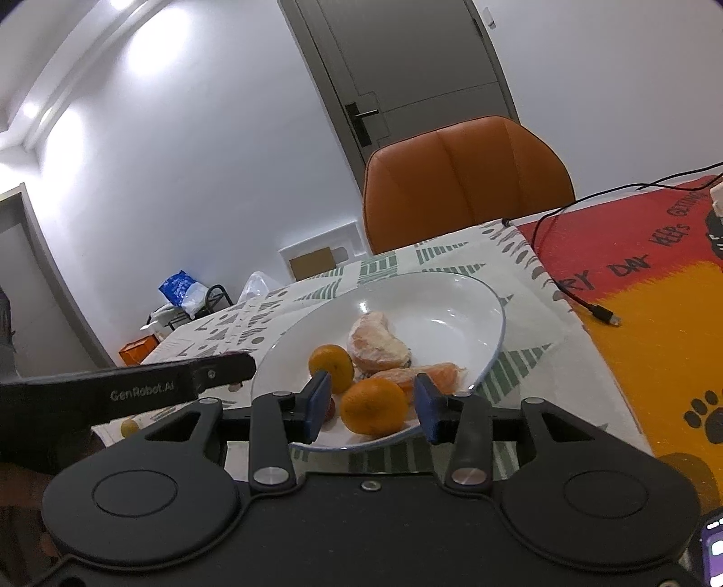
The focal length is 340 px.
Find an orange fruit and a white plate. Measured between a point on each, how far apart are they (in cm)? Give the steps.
Orange fruit: at (373, 408), depth ≈ 19.1 cm
White plate: at (448, 316), depth ≈ 28.2 cm
Difference in the image plane ≈ 8.1 cm
Depth difference = 28.2 - 19.1 = 9.1 cm
Total distance = √(difference in the image plane² + depth difference²) = √(8.1² + 9.1²) = 12.2 cm
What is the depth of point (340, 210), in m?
1.68
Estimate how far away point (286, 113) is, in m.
1.46
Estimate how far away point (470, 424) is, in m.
0.08
